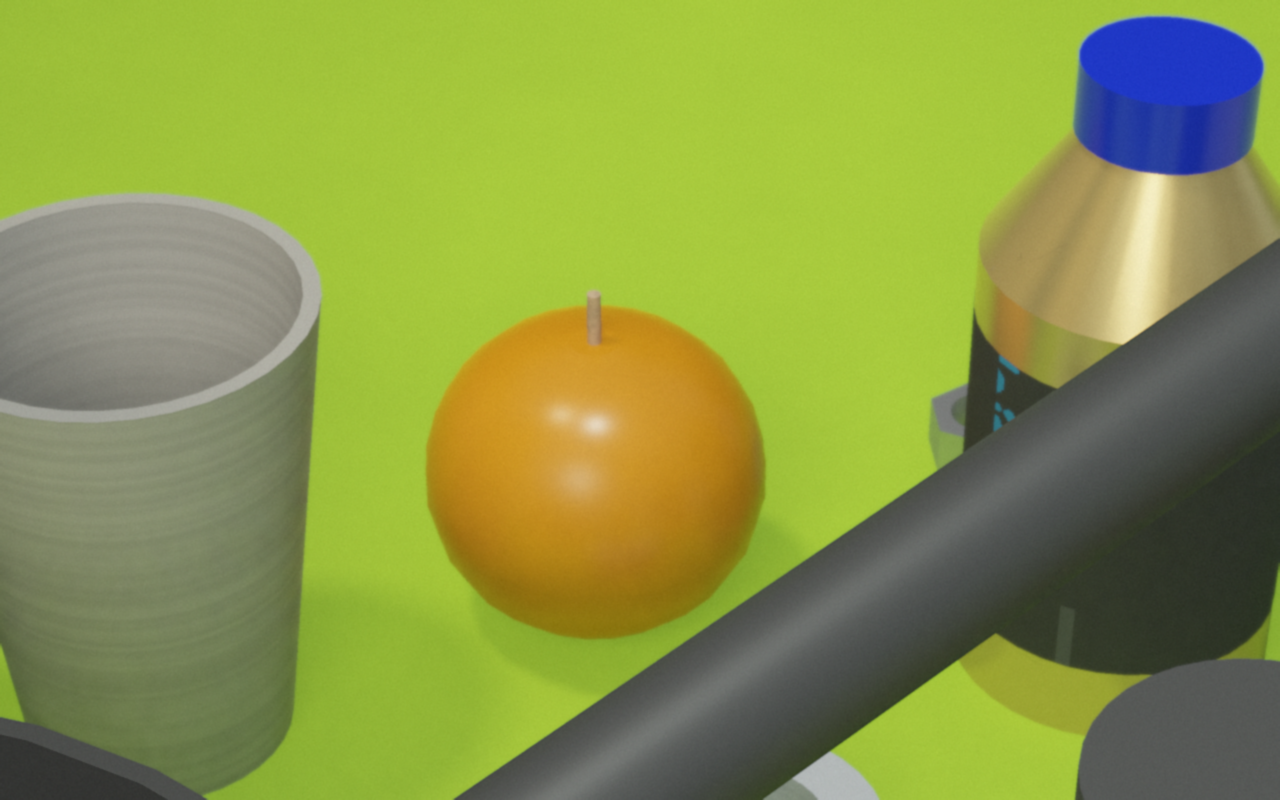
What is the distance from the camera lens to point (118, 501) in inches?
19.53

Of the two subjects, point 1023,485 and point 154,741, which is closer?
point 1023,485

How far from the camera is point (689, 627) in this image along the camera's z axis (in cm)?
58.4

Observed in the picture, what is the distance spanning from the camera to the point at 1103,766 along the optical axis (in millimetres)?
244

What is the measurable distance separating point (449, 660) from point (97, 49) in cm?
25.0

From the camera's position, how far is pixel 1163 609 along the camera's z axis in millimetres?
541

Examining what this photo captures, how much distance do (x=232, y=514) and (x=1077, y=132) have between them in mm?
152

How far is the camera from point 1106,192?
1.678ft

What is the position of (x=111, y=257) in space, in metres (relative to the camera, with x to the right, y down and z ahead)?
(-0.091, -0.025, 0.542)

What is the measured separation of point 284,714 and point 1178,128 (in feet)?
0.611

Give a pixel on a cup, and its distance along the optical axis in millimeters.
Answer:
[161,495], 497 millimeters

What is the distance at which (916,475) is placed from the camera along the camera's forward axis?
2.041ft

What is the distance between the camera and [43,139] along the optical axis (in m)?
0.729

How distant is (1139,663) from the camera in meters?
0.548

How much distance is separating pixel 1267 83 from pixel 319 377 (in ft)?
0.818

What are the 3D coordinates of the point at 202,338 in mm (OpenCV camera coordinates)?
(-76, -11, 548)

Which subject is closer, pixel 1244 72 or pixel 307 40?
pixel 1244 72

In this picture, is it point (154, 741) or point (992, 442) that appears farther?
point (154, 741)
